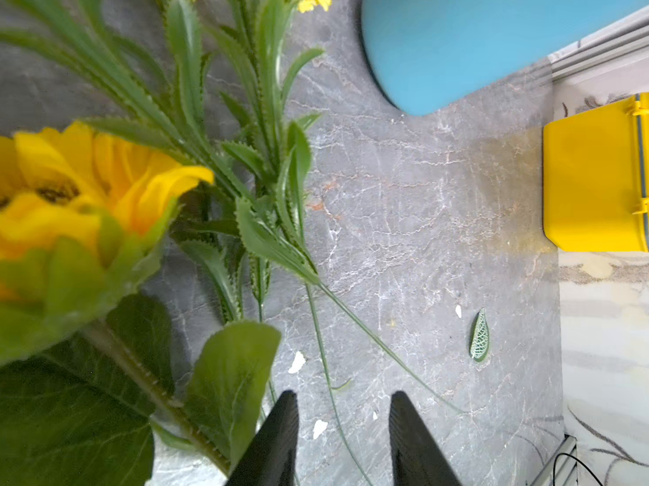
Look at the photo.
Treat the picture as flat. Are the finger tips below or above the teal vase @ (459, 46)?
below
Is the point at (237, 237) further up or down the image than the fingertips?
up
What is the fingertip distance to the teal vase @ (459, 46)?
around 18.9 centimeters
